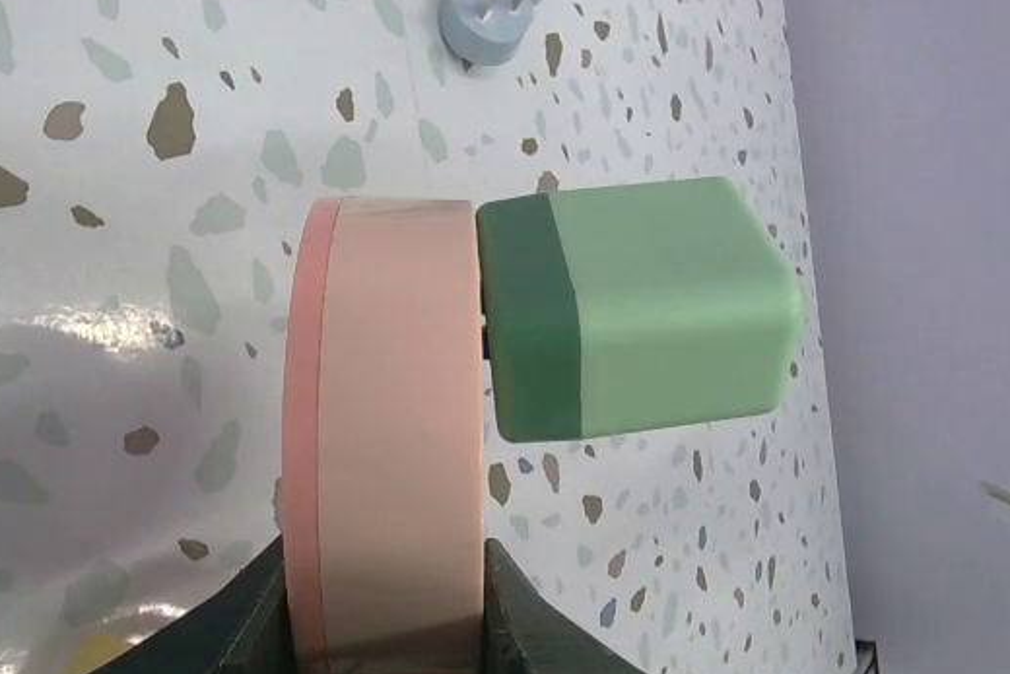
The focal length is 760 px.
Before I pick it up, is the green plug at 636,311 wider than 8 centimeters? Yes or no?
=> no
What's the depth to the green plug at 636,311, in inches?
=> 4.2 inches
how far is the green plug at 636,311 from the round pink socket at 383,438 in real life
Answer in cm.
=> 4.0 centimeters
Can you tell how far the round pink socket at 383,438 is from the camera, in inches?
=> 4.0 inches
